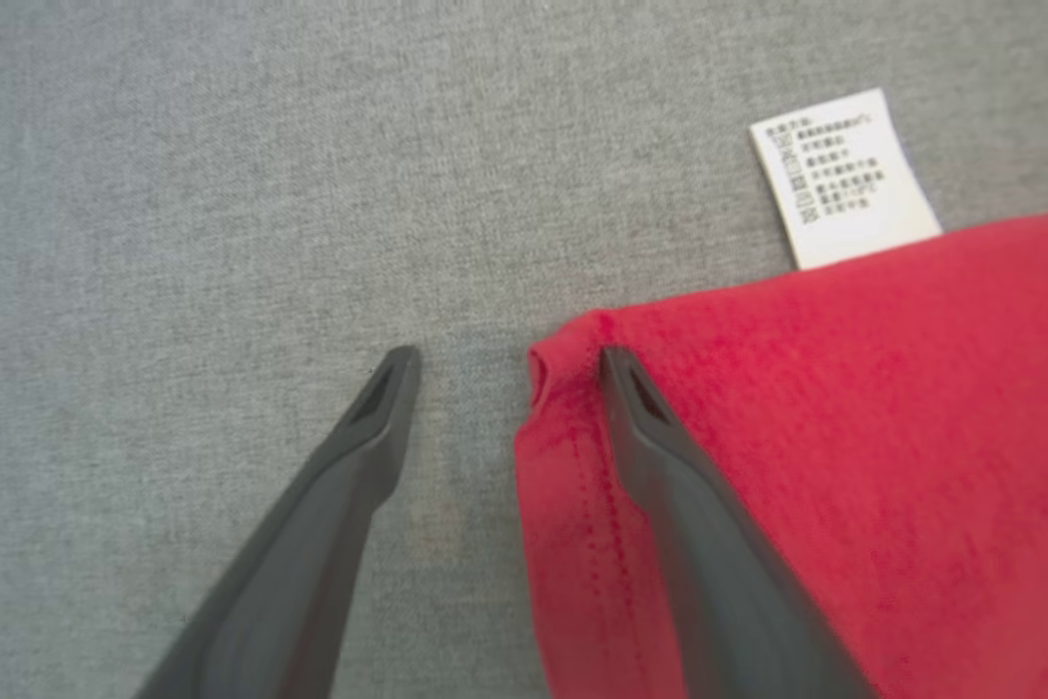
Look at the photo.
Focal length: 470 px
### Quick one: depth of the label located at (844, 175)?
Around 9.1 centimeters.

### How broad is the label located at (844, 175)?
Looks like 2.7 centimeters.

